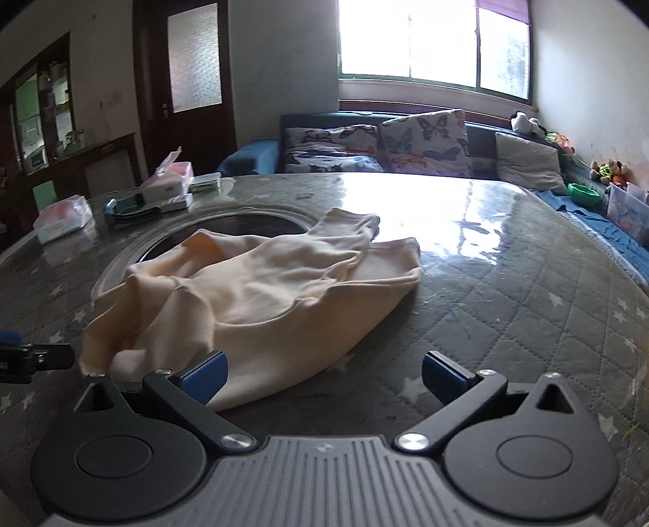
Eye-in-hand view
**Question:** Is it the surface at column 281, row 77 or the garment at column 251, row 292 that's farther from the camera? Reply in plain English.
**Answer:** The surface at column 281, row 77 is the more distant one.

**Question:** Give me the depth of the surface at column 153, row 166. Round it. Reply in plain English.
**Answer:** The depth is 2.2 metres.

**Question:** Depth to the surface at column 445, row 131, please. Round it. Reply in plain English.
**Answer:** Somewhere near 1.7 metres.

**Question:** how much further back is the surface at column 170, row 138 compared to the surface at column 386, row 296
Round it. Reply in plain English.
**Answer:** That's about 2.0 metres.

